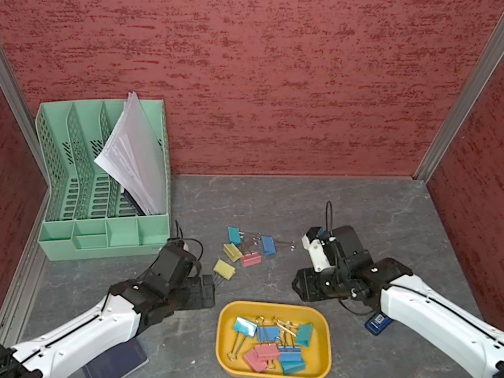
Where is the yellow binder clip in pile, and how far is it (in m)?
(230, 250), 1.040 m
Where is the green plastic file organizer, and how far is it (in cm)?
(105, 161), 89.8 cm
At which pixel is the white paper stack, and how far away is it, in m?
(135, 155), 0.961 m
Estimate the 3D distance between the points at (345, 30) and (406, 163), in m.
0.52
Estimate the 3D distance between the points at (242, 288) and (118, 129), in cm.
49.9
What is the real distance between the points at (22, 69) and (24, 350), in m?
0.79
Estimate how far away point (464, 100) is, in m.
1.02
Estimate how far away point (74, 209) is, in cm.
103.5
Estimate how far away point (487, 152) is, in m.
0.97
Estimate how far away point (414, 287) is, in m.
0.57
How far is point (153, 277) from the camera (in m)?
0.67
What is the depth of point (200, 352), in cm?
88.3
